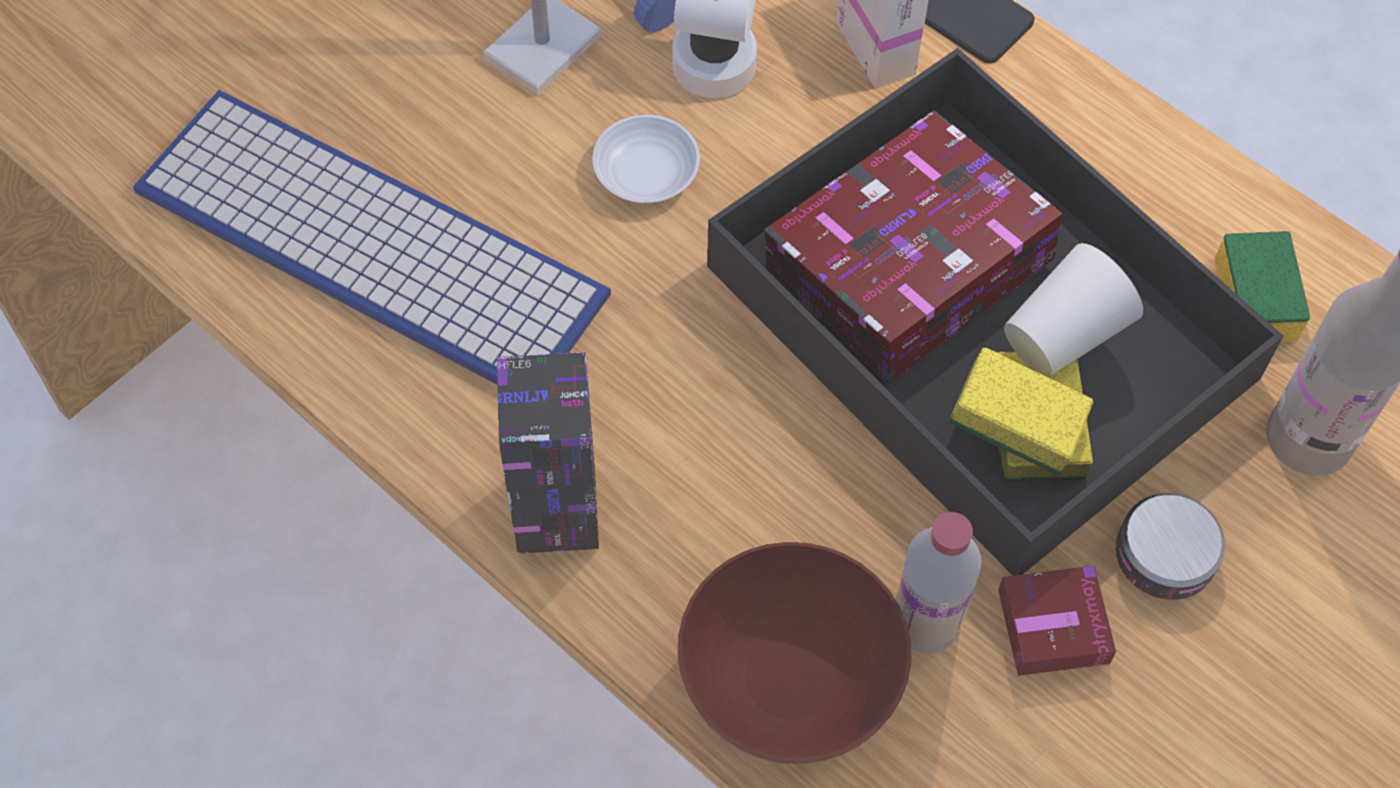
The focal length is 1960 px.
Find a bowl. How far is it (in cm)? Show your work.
Location: (794, 652)
Edges: (677, 653), (910, 653)
Apparent size = 910 - 677 = 233 px
True size ≈ 18.3 cm
Depth = focal length * true size / apparent size = 1960 * 18.3 / 233 = 153.9 cm
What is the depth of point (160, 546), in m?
2.582
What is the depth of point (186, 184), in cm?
179.4
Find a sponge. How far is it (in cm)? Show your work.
Location: (1021, 411)
Edges: (964, 384), (1078, 438)
Apparent size = sqrt((1078 - 964)^2 + (438 - 384)^2) = 126 px
True size ≈ 10.3 cm
Depth = focal length * true size / apparent size = 1960 * 10.3 / 126 = 160.2 cm
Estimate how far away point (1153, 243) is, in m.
1.727
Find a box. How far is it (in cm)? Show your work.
Location: (548, 451)
Edges: (501, 455), (593, 450)
Apparent size = sqrt((593 - 501)^2 + (455 - 450)^2) = 92 px
True size ≈ 7.0 cm
Depth = focal length * true size / apparent size = 1960 * 7.0 / 92 = 149.1 cm
